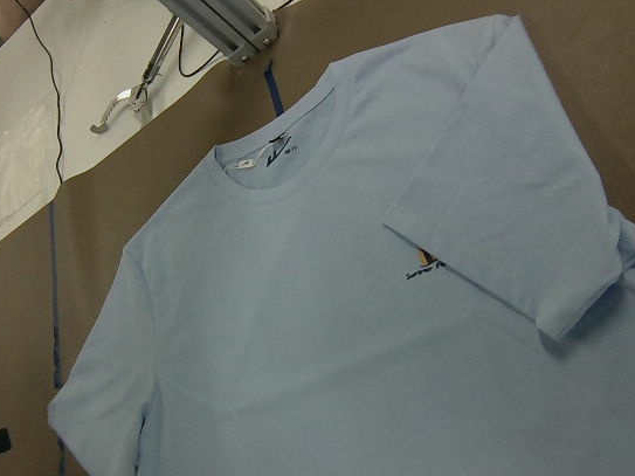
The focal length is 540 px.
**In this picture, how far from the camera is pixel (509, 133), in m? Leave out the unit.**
0.429

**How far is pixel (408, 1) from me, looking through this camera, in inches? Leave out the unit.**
20.8

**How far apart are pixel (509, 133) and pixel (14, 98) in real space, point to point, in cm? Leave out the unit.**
114.0

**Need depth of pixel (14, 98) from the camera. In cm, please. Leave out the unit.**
118.4

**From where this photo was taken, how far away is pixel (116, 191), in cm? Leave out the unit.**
70.2

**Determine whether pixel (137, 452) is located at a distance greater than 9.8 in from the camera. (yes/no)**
Yes.

